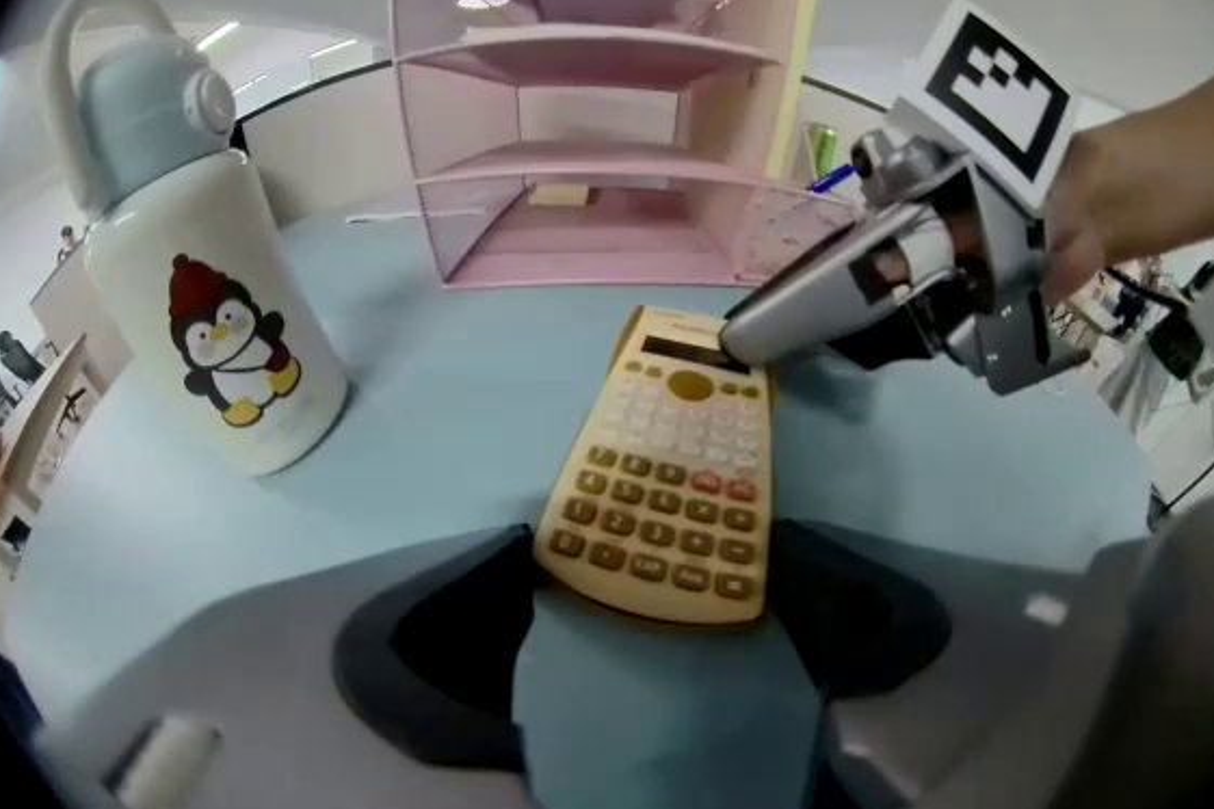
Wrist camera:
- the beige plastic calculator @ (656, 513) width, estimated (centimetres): 7.2
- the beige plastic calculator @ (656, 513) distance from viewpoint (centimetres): 9.8
